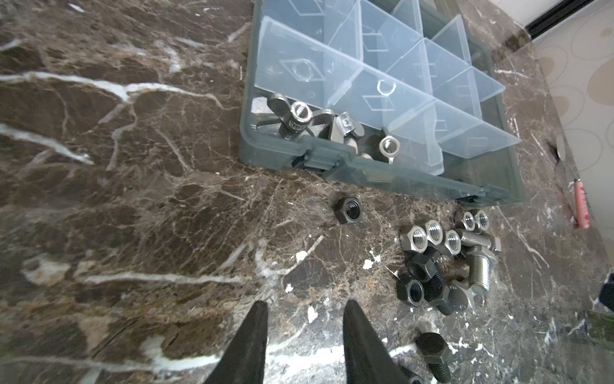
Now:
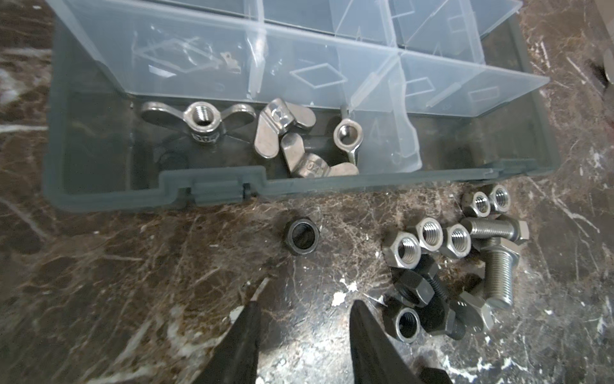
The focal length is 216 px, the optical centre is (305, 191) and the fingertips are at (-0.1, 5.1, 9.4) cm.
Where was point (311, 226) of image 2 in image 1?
[358, 204]
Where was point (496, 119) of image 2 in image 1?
[482, 163]
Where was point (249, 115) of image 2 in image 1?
[328, 118]
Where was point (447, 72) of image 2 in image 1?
[458, 120]
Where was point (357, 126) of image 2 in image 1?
[396, 142]
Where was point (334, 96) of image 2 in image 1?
[380, 119]
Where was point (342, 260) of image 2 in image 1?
[372, 237]
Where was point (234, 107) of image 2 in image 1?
[323, 110]
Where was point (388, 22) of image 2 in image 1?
[427, 78]
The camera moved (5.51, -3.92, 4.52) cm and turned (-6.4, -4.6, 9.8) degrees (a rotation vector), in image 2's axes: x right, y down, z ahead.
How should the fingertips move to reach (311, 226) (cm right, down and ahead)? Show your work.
Same point in image 1: (358, 204)
Lens distortion: small
With the camera's turn undone = (358, 204) rotated by (6.4, 4.6, -9.8) degrees = (376, 169)
Disparity in x = 376 - 311 = 65 px
Pixels from centre = 376 - 305 = 71 px
Depth = (focal length × move right - pixels from centre × move ahead) / disparity = (216 × 5.51 - 71 × 4.52) / 65 = (1190.16 - 320.92) / 65 = 869.24 / 65 = 13.4 cm
Right of the camera ≈ 0.4 cm
Down from the camera ≈ 2.0 cm
From the fingertips = (right, down, depth) - fingertips = (0.4, 2.0, 13.4) - (-0.1, 5.1, 9.4) = (0.5, -3.1, 4.0) cm
Between the fingers? no
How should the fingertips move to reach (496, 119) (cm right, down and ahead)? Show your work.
Same point in image 1: (482, 163)
Lens distortion: small, but non-square pixels can throw off triangulation
Depth by eye ≈ 19.7 cm
Right of the camera ≈ 17.6 cm
Down from the camera ≈ -6.1 cm
From the fingertips = (right, down, depth) - fingertips = (17.6, -6.1, 19.7) - (-0.1, 5.1, 9.4) = (17.7, -11.2, 10.3) cm
Between the fingers? no
